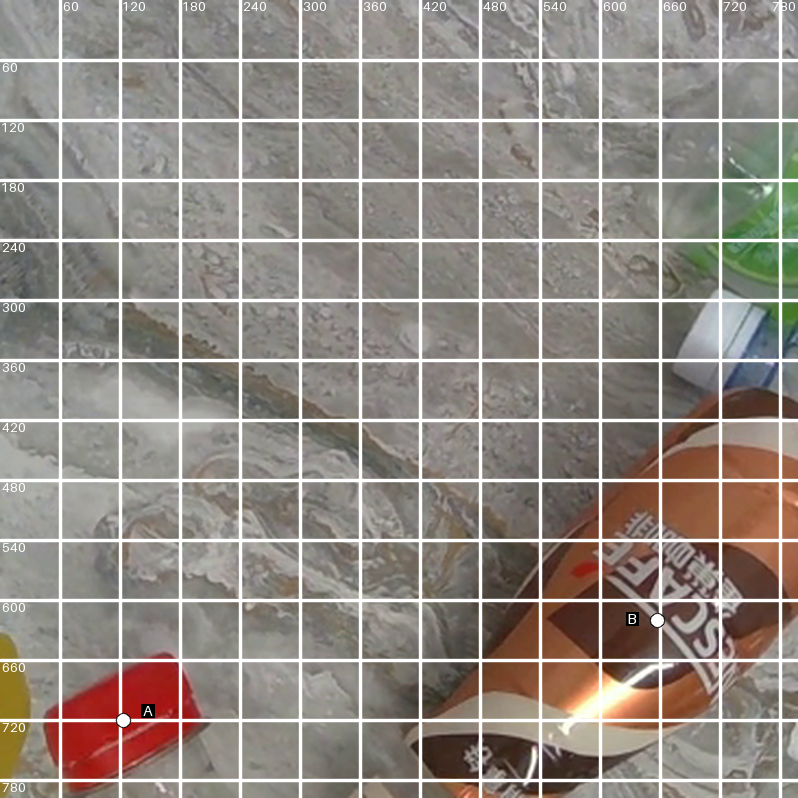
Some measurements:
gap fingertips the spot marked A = 4.3 inches
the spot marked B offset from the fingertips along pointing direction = 3.4 inches
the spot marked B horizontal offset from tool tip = right: 2.0 inches
